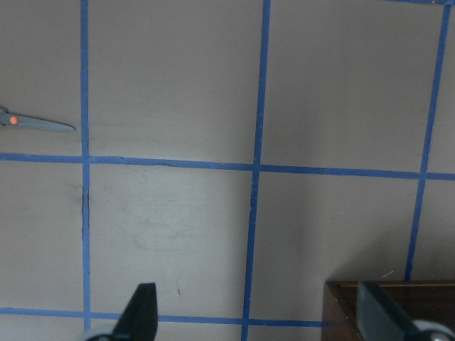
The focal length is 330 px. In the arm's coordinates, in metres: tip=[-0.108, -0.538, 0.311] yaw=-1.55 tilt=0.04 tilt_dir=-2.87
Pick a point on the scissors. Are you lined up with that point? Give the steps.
Scissors: pixel (8, 118)
Spot straight below the gripper: (236, 180)
Gap right in the picture ~ -0.311 m
Gap up in the picture ~ 0.092 m
Picture right, in the arm's axes = (cos(yaw), sin(yaw)) = (cos(-1.55), sin(-1.55)) = (0.021, -1.000)
Picture up, in the arm's axes = (-sin(yaw), cos(yaw)) = (1.000, 0.021)
Move = gap right * picture right + gap up * picture up = -0.311 * (0.021, -1.000) + 0.092 * (1.000, 0.021) = (0.085, 0.313) m
Goal = tip + move = (-0.108, -0.538) + (0.085, 0.313) = (-0.023, -0.225) m
Distance to move = sqrt(0.085**2 + 0.313**2) = 0.324 m
Lined up (within 0.02 m)? 0.324 >= 0.02, so no
